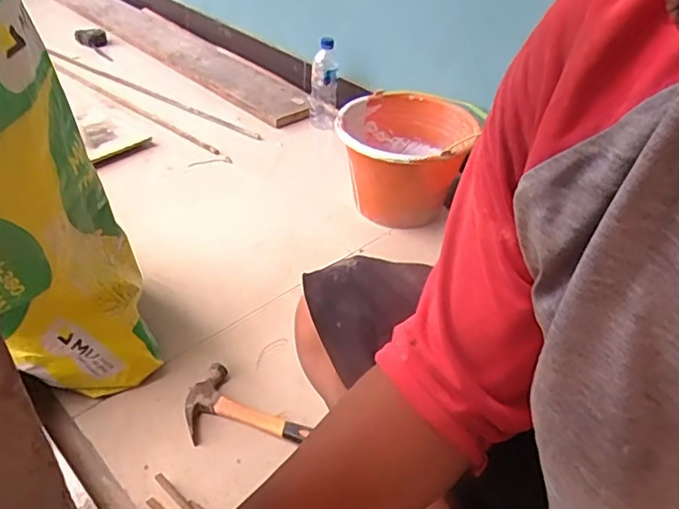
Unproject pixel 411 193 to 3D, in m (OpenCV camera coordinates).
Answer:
(0.141, -0.120, 1.116)

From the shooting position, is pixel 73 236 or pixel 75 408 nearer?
pixel 73 236

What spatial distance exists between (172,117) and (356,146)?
0.58 m

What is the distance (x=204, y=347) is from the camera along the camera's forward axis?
2.939ft

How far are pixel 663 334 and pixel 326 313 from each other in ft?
1.07

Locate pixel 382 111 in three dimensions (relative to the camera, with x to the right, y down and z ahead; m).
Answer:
(0.092, -0.302, 1.202)

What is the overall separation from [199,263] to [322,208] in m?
0.28

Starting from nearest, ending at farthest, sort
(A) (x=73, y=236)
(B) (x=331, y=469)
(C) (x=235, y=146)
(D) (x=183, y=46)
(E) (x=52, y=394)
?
1. (B) (x=331, y=469)
2. (A) (x=73, y=236)
3. (E) (x=52, y=394)
4. (C) (x=235, y=146)
5. (D) (x=183, y=46)

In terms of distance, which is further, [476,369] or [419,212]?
[419,212]

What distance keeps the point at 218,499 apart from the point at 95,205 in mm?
415

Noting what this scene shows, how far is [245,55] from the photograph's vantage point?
5.647ft

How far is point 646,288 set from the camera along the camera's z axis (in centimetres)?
22.4

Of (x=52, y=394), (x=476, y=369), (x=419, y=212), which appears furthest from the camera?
(x=419, y=212)

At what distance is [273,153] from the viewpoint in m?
1.36

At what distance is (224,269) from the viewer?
107.4 centimetres

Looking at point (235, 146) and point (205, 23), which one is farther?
point (205, 23)

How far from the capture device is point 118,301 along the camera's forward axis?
78.4cm

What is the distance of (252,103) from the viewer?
148.4 centimetres

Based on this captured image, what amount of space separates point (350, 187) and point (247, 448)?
643 mm

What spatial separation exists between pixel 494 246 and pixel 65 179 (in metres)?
0.56

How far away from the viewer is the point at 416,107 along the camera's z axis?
1.20 meters

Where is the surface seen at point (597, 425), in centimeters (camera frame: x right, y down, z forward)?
(11.4, 7.5, 25.0)

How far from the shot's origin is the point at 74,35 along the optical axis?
5.757ft
